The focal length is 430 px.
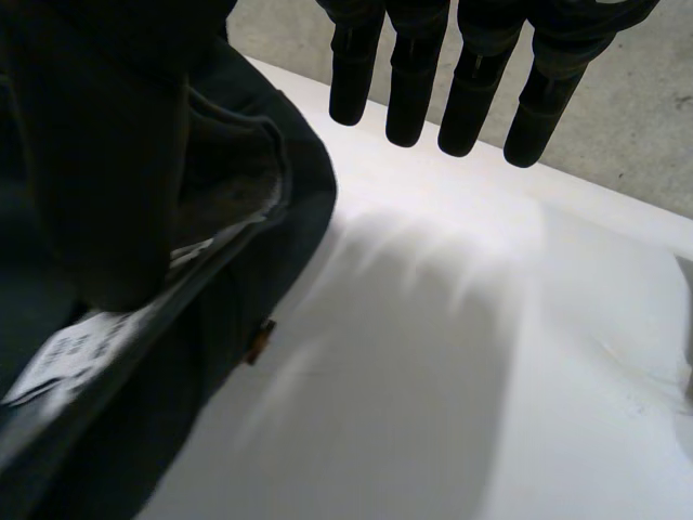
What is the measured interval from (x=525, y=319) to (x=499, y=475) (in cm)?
9.1

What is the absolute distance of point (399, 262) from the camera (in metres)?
0.21

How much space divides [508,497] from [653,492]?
5.2 centimetres

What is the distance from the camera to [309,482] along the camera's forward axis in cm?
11.0

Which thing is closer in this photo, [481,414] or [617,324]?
[481,414]

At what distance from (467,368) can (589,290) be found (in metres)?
0.12

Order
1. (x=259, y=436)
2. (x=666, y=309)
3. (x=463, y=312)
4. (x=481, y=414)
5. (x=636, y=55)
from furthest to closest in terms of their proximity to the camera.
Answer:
(x=636, y=55)
(x=666, y=309)
(x=463, y=312)
(x=481, y=414)
(x=259, y=436)

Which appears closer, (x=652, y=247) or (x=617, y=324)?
(x=617, y=324)

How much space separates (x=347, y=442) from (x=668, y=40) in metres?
0.52

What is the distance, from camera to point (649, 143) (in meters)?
0.46

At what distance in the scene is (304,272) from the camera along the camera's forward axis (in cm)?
18.8

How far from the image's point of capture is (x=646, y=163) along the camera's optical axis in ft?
1.54

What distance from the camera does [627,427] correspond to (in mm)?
154

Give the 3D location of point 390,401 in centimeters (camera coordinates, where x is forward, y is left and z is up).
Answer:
(13.9, -1.6, -4.7)

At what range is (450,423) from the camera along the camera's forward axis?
0.14 m

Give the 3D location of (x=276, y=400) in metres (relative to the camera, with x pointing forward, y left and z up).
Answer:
(0.129, 0.020, -0.043)

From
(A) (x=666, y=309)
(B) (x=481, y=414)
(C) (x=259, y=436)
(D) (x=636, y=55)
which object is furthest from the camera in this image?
(D) (x=636, y=55)

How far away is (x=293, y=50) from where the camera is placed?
614 mm

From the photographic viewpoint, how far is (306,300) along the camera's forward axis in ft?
0.56

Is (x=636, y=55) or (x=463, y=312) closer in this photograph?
(x=463, y=312)

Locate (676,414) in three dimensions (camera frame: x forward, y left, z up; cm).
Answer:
(16.6, -13.1, -6.2)

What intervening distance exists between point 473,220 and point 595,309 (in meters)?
0.09

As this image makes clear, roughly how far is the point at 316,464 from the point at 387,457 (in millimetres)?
21
